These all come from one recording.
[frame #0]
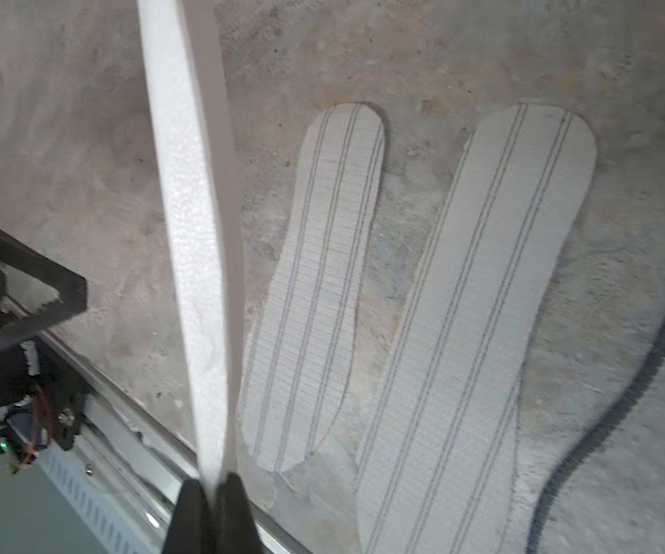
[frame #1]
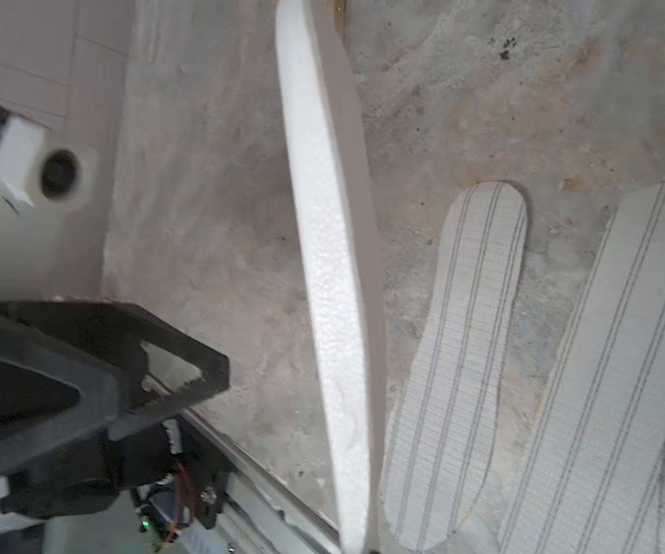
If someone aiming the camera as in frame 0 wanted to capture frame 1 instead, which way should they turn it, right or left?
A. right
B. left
B
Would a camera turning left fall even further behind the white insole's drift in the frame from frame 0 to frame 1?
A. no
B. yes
B
